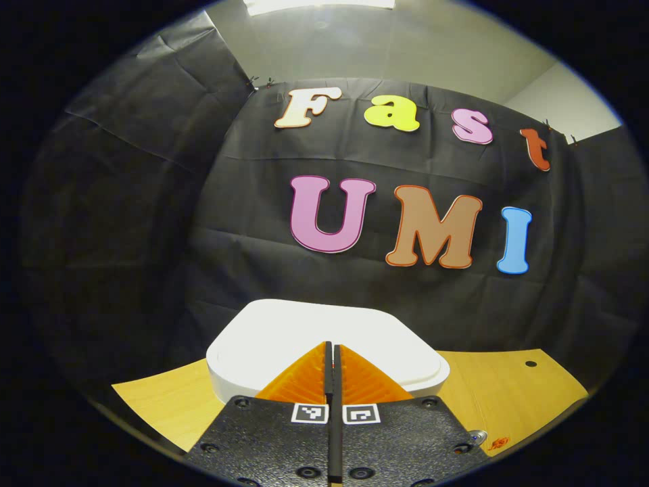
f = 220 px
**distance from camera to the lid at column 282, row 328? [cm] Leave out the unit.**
18.7

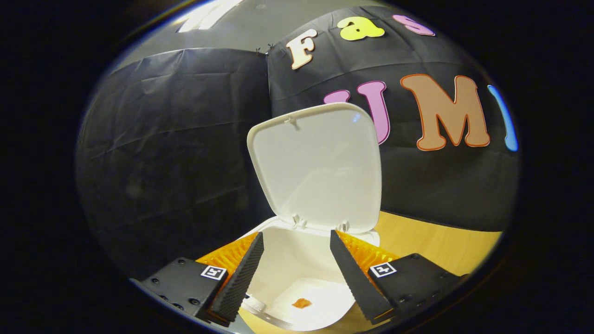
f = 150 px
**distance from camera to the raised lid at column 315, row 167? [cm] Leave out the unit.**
19.6

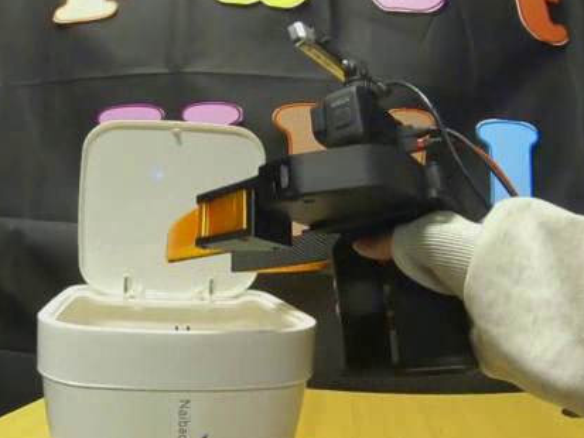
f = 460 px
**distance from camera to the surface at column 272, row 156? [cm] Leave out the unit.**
86.7

